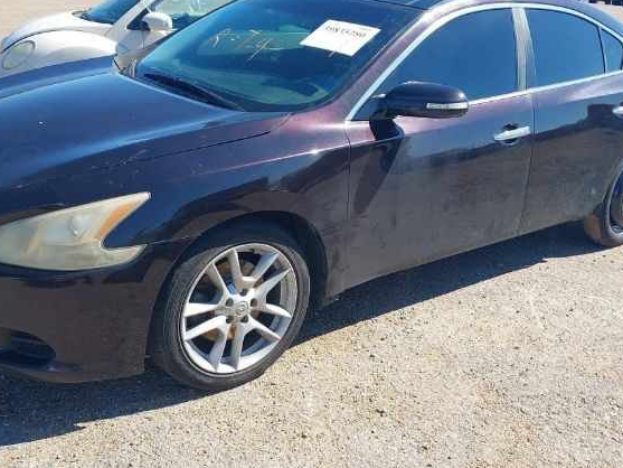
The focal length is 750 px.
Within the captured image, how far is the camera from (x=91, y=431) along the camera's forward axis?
2.94 m

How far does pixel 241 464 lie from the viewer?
2.84 meters

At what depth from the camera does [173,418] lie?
307 cm

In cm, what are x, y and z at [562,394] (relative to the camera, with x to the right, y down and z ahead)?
(113, 72, 348)

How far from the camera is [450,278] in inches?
180

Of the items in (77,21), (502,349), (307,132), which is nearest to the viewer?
(307,132)

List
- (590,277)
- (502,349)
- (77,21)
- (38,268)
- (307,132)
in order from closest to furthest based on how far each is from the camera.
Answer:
(38,268) → (307,132) → (502,349) → (590,277) → (77,21)

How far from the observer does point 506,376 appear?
3590 millimetres

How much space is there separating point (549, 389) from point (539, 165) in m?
1.30

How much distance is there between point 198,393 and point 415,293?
1560mm

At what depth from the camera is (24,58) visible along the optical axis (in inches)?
269

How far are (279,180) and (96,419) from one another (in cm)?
121

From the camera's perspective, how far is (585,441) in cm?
315

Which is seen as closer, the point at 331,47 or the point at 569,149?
the point at 331,47

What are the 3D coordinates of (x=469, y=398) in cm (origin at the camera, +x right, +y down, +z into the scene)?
(70, 72, 339)

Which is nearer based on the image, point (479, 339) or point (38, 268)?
point (38, 268)

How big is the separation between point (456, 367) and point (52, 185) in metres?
2.03

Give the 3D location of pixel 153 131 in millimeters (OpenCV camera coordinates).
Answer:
(-656, -426, 3101)

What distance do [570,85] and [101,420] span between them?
10.3 ft

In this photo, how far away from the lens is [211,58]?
13.0ft

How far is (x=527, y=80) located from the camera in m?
4.13

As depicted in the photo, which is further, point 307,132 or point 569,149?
point 569,149

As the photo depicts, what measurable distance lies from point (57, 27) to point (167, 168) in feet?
18.0
